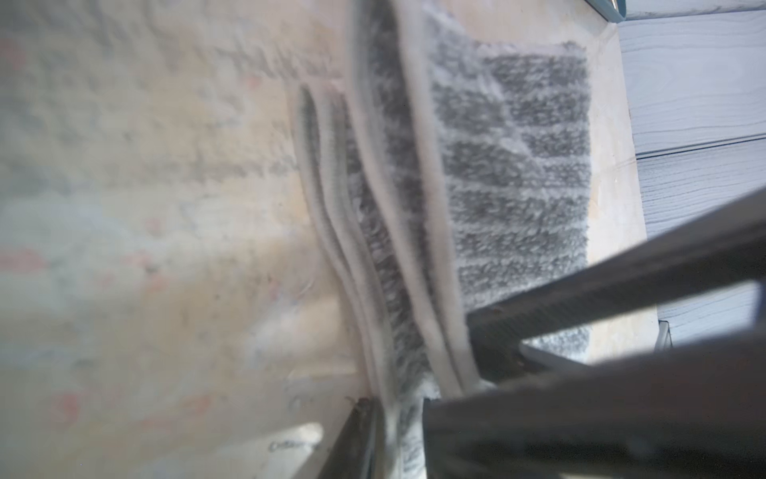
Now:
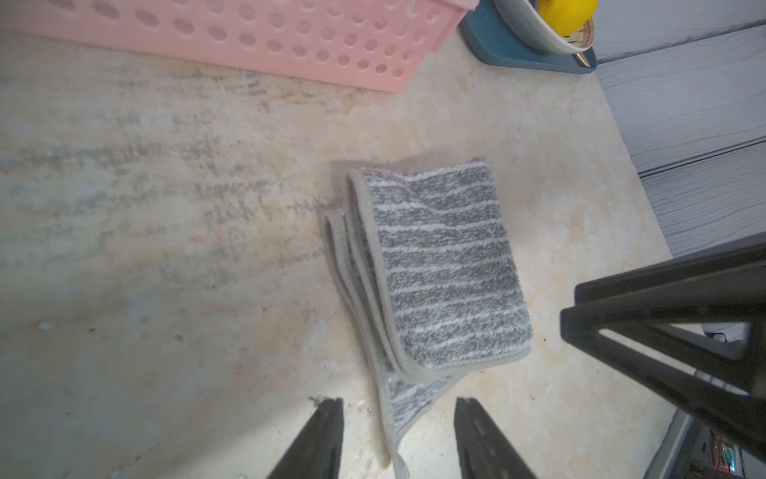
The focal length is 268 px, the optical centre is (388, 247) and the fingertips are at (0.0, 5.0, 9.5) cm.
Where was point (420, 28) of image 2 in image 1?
out of view
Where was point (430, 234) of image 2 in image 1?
[511, 161]
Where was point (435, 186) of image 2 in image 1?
[508, 76]
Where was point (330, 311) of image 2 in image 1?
[302, 282]
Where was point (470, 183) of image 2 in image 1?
[566, 83]
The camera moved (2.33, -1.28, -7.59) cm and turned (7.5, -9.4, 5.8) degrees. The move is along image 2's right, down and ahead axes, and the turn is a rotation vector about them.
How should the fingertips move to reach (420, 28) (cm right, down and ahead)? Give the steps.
Same point in image 1: out of view, so can't triangulate
Estimated depth ≈ 17.1 cm
Right of the camera ≈ 2.1 cm
Down from the camera ≈ -13.1 cm
Offset = (right, down, depth) − fingertips = (2.1, -13.1, 17.1) − (0.0, 5.0, 9.5) = (2.1, -18.1, 7.6) cm
Between the fingers? no
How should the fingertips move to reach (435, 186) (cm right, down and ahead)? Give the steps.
Same point in image 1: (508, 76)
Lens distortion: small
Corrected for the turn = (508, 76) rotated by (-7.5, 9.4, -5.8) degrees = (536, 97)
Shift in x = 536 − 435 = 101 px
Pixels from centre = 536 − 388 = 148 px
Depth = (focal length × move right − pixels from centre × move ahead) ÷ shift = (268 × 2.33 − 148 × (-7.59)) ÷ 101 = (624.44 − (-1123.32)) ÷ 101 = 1747.76 ÷ 101 = 17.3 cm
Right of the camera ≈ 3.0 cm
Down from the camera ≈ -3.7 cm
Offset = (right, down, depth) − fingertips = (3.0, -3.7, 17.3) − (0.0, 5.0, 9.5) = (3.0, -8.7, 7.8) cm
Between the fingers? no
